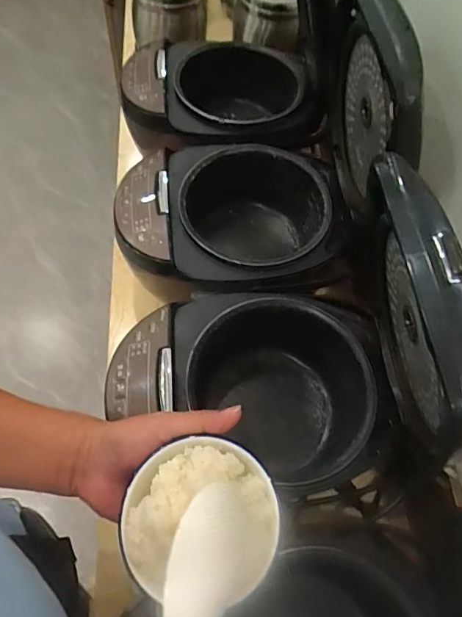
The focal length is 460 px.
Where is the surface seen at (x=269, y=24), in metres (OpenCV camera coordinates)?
(0.071, -0.519, 0.835)

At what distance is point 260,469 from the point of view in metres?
0.359

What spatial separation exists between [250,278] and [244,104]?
1.373 feet

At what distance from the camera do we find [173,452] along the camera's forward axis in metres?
0.362

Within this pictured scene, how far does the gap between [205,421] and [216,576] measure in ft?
0.358

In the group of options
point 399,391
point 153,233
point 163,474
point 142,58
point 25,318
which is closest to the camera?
point 163,474

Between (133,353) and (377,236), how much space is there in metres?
0.281

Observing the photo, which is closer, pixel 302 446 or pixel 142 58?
pixel 302 446

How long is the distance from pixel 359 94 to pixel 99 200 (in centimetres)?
137.5

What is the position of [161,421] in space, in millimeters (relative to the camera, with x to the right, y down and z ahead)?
(-56, 90, 373)

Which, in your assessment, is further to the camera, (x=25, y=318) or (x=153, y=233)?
(x=25, y=318)

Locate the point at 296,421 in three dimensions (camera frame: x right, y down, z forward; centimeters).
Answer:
(8.9, 15.3, 63.5)

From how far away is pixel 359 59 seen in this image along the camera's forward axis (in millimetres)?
505

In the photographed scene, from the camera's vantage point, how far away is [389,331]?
500 mm

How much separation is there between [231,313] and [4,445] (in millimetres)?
275

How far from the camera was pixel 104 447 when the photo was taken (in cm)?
37.5

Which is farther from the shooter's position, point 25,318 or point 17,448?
point 25,318

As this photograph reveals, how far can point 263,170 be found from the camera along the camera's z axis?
0.680m

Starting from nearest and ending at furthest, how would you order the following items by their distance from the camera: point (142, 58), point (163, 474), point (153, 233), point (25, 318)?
point (163, 474) < point (153, 233) < point (142, 58) < point (25, 318)

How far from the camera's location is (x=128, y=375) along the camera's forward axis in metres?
0.503

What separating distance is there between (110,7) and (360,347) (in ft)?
4.553

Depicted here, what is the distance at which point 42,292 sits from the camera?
1.657m

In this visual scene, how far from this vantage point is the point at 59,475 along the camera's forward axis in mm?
378
